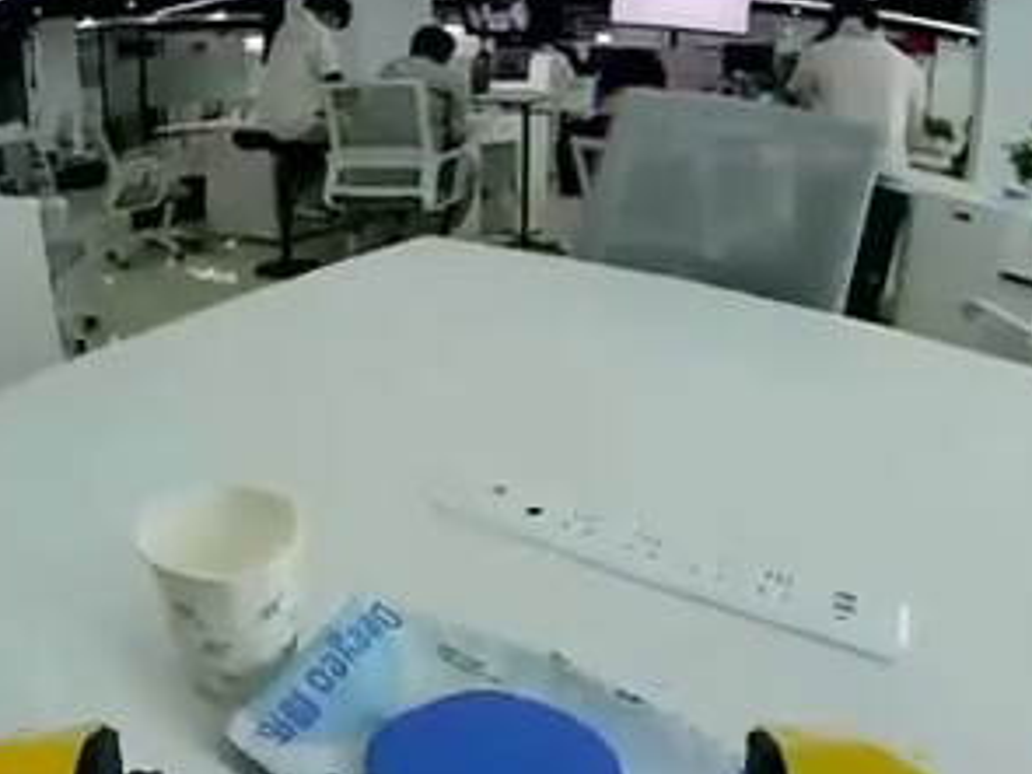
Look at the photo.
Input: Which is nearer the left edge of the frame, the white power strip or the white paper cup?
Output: The white paper cup
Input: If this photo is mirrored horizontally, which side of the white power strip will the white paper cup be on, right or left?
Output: Right
